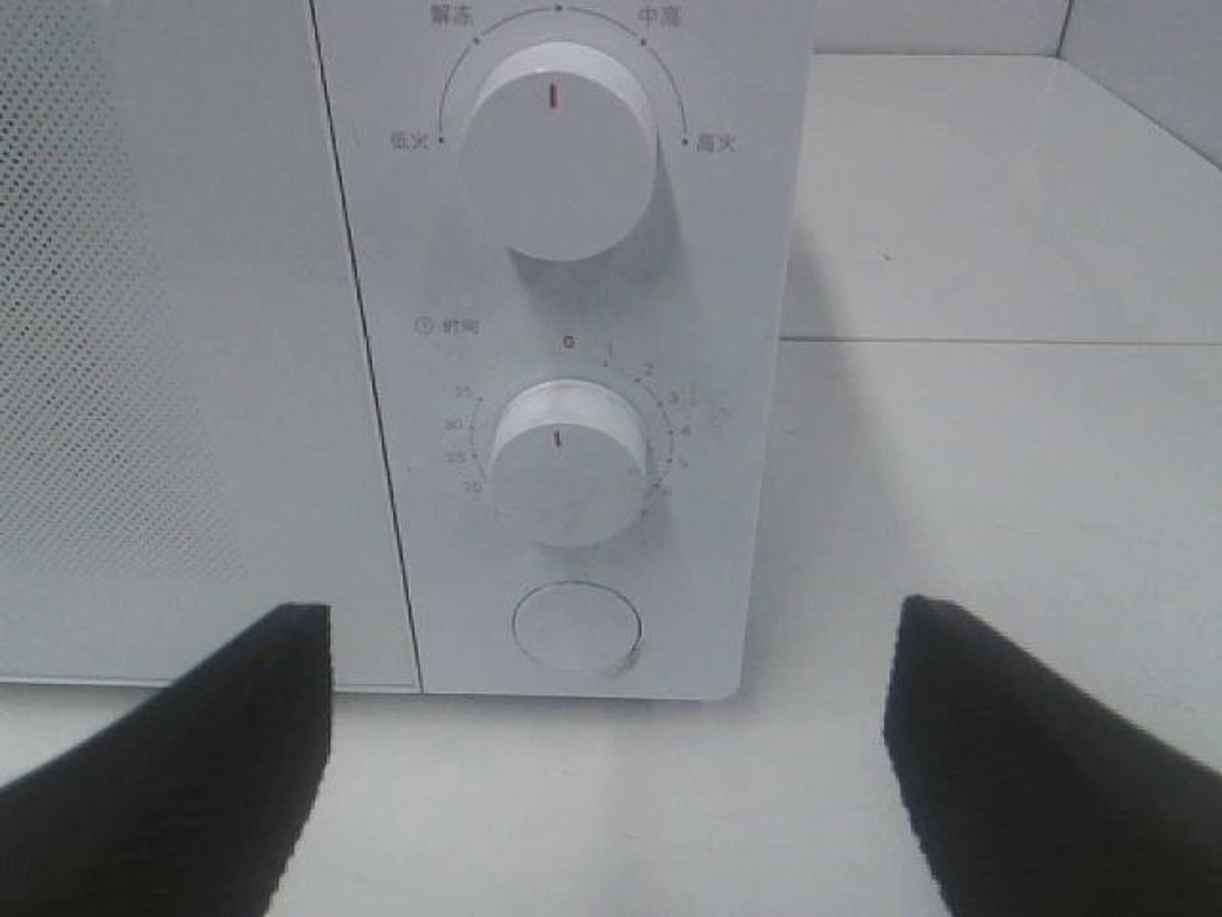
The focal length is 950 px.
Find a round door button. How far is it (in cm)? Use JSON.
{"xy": [575, 623], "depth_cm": 26.2}
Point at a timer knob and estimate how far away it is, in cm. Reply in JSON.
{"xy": [568, 461], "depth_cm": 21.6}
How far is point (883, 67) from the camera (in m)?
0.938
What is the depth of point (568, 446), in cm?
21.4
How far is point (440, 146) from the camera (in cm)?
19.0
